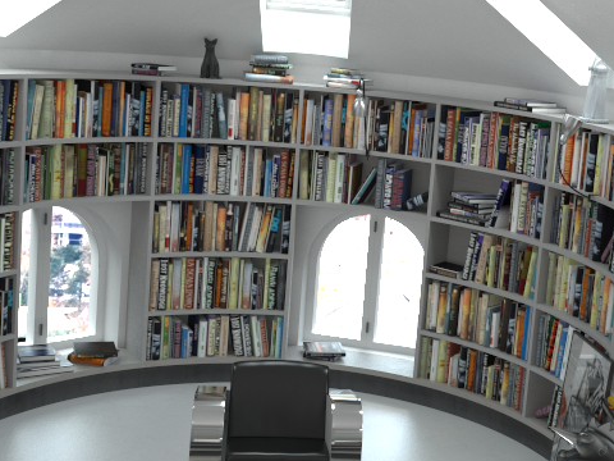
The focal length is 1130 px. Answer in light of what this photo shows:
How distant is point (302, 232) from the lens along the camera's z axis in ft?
26.5

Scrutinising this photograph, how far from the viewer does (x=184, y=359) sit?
25.6 ft

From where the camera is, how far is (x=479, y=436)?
7151 millimetres

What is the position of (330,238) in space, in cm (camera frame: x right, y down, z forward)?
(66, 22, 3123)

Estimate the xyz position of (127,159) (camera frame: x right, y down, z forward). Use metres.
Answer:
(-1.14, -0.46, 7.43)

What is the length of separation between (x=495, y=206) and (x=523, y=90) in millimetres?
807

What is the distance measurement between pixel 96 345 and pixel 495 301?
2630mm

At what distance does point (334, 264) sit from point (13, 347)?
24441 mm

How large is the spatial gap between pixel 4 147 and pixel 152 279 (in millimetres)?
1375

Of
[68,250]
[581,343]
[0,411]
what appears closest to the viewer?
[581,343]

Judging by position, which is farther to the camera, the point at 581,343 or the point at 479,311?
the point at 479,311

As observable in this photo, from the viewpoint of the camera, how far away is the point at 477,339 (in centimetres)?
735

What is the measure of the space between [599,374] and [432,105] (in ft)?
7.81

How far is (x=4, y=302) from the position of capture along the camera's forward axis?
22.8 ft

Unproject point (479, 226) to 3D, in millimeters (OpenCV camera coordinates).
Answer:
(1101, -27, 7213)

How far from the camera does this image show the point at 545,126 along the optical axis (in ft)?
22.6

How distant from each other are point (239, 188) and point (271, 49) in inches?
38.0

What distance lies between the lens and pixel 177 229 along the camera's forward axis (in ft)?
25.0

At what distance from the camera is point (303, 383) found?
19.9ft

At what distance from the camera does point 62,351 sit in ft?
25.7

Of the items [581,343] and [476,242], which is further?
[476,242]

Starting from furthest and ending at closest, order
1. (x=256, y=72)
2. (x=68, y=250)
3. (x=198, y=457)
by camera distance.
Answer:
(x=68, y=250), (x=256, y=72), (x=198, y=457)

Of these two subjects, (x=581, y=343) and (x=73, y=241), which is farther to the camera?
(x=73, y=241)
